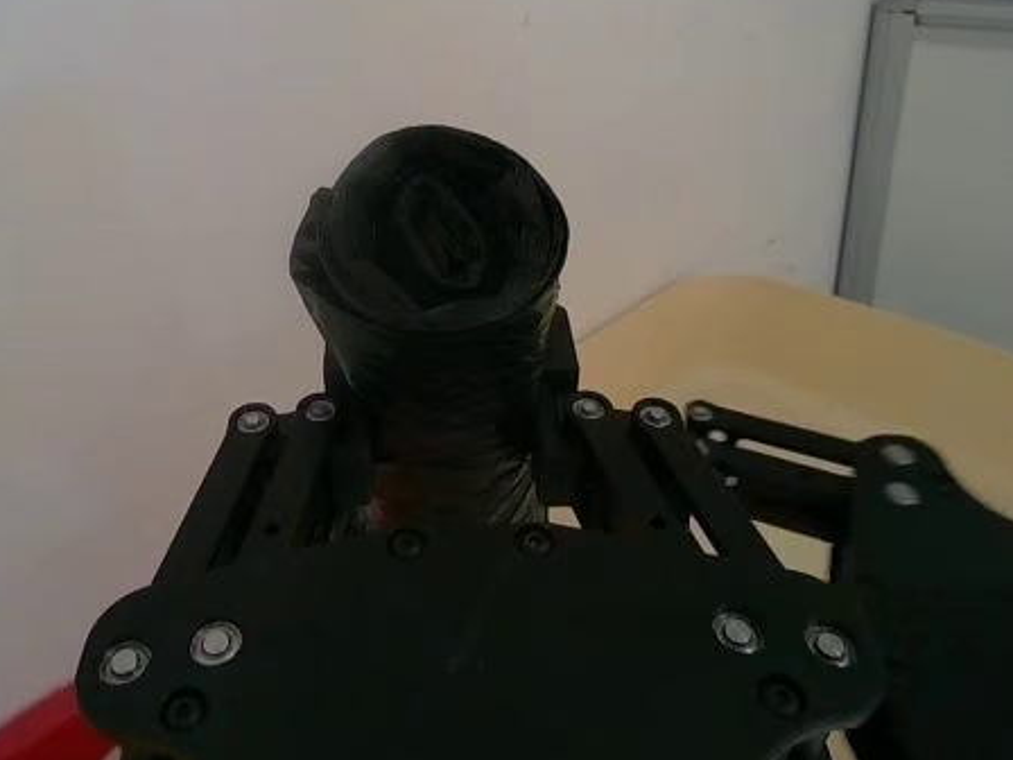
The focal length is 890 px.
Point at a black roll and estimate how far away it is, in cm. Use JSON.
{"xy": [430, 256], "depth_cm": 15.1}
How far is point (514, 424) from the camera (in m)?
0.163
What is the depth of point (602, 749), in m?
0.093
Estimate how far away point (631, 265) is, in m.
0.580
